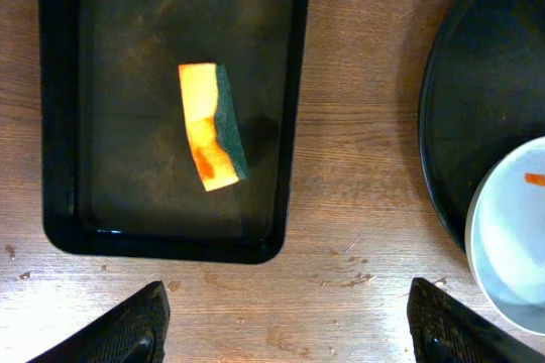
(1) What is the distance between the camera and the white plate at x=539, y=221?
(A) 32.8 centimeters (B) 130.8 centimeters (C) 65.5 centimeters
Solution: A
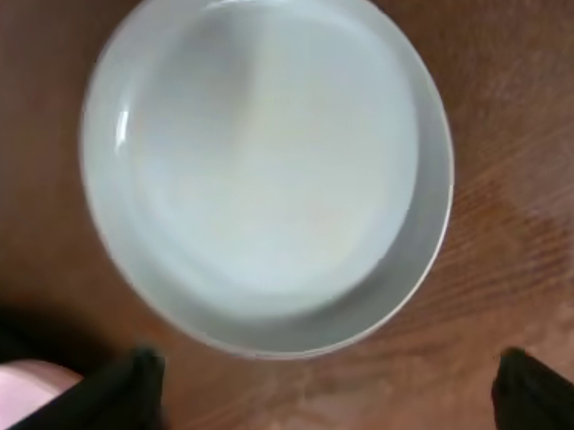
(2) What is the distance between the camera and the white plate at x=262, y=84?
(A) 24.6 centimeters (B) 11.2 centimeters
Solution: A
